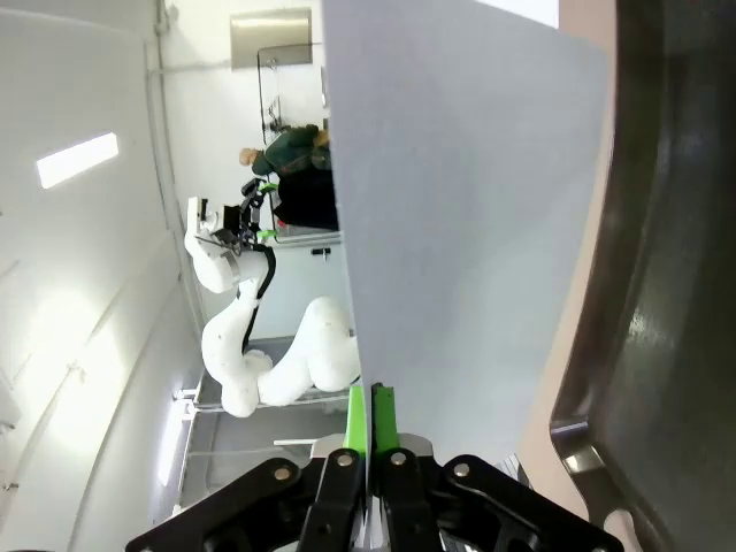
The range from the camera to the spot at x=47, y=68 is 1.80 m.
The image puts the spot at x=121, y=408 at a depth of 2.60 m.
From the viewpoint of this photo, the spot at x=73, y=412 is 1.93 m away.
